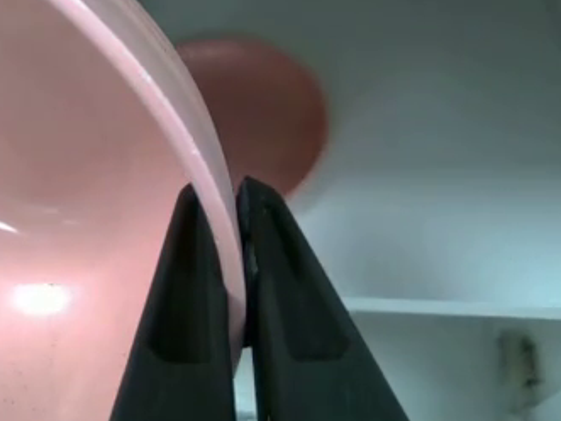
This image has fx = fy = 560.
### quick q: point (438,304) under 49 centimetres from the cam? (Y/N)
Y

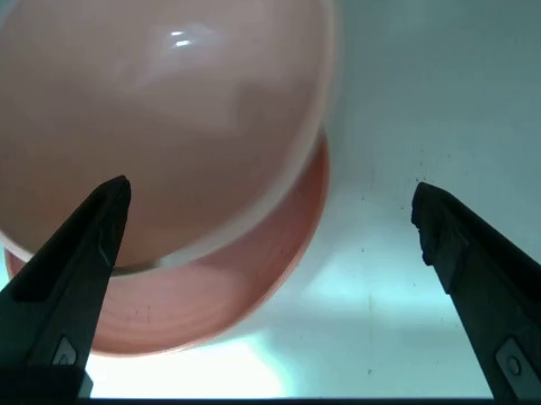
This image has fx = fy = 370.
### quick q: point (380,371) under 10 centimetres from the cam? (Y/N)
N

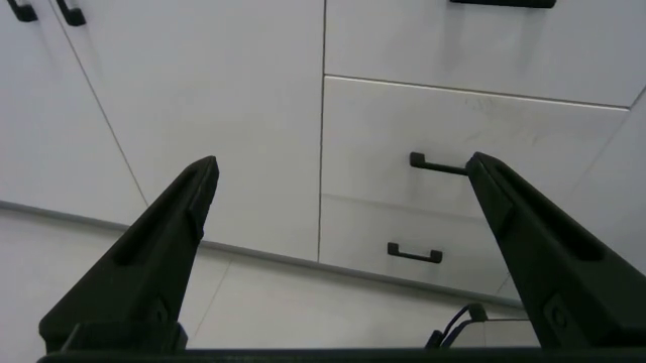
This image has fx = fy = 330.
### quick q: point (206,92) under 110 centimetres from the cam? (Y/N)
Y

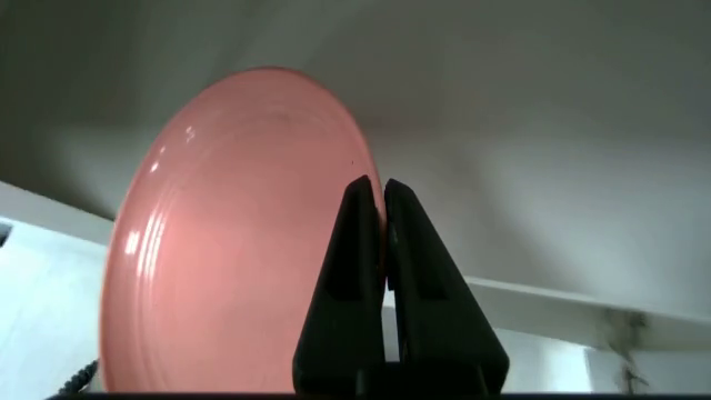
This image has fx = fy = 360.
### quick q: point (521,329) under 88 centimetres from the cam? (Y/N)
Y

